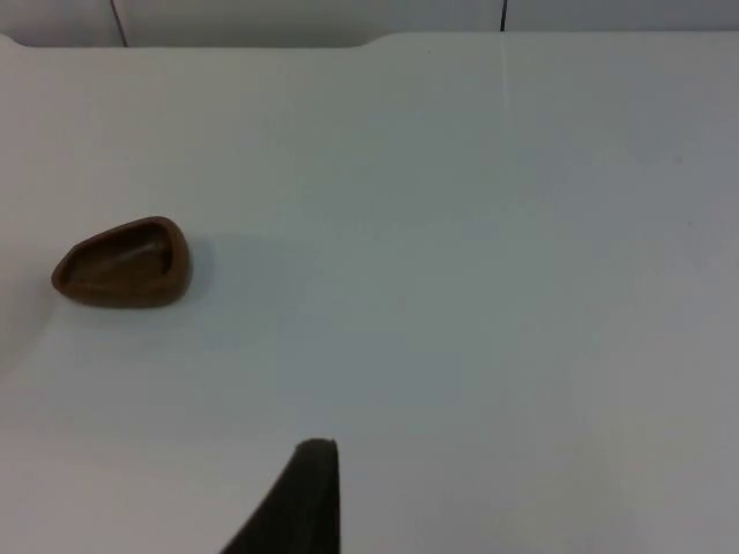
[INFO] distance from camera to the spot at [218, 459] (centimetres): 42.6
[INFO] farther item, the spot at [80, 51] vs the spot at [570, 354]: spot at [80, 51]
[INFO] the spot at [663, 140] depth from viewpoint (centimetres): 60.7
[INFO] depth of the spot at [620, 387] (centimetres): 44.9
[INFO] the spot at [567, 241] depth estimate (centimetres): 53.3
[INFO] distance from the spot at [218, 459] to the spot at [567, 241] (centimetres): 29.9
